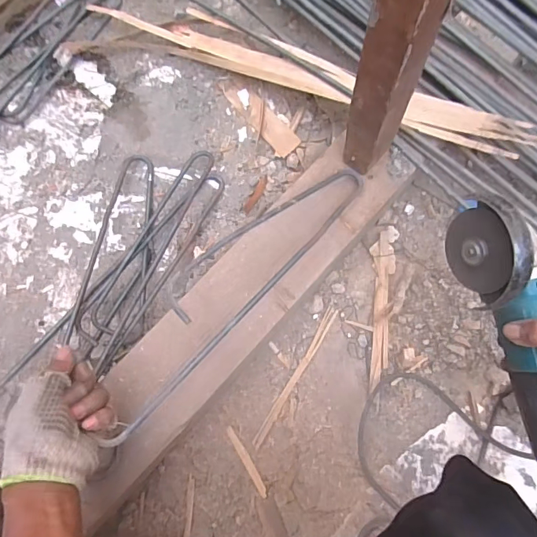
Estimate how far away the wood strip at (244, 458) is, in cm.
56.5
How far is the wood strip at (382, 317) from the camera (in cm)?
61.9
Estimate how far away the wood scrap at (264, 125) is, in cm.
71.2
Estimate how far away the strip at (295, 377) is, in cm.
60.3
